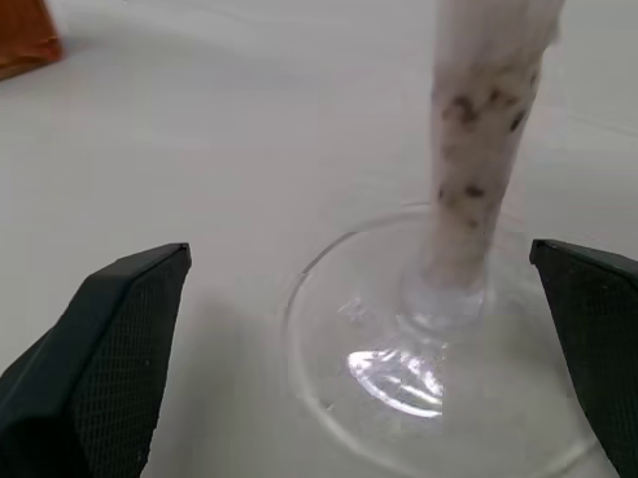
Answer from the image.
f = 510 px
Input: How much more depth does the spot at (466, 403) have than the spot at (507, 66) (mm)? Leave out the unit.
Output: 34
